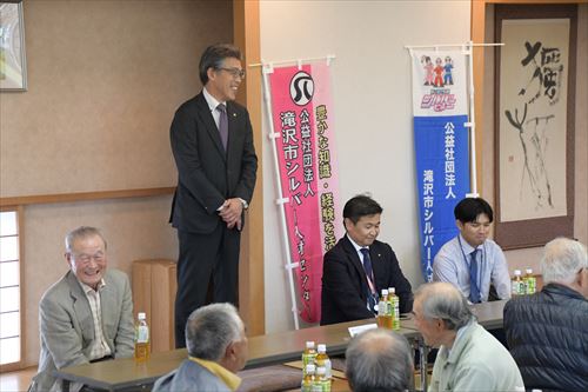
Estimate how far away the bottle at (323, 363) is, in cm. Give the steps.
Edges: (319, 343), (329, 378)
Actual span ≈ 14.1 cm
Apparent span = √((329 − 319)² + (378 − 343)²) = 36 px
Focal length ≈ 1510 px
Depth = focal length × actual span / apparent span = 1510 × 14.1 / 36 = 591.4 cm
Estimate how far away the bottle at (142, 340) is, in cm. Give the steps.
Edges: (143, 312), (141, 362)
Actual span ≈ 22.1 cm
Apparent span = √((143 − 141)² + (362 − 312)²) = 50 px
Depth = focal length × actual span / apparent span = 1510 × 22.1 / 50 = 667.4 cm
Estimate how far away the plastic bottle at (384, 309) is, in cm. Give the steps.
Edges: (382, 290), (389, 329)
Actual span ≈ 19.0 cm
Apparent span = √((389 − 382)² + (329 − 290)²) = 40 px
Depth = focal length × actual span / apparent span = 1510 × 19.0 / 40 = 717.2 cm
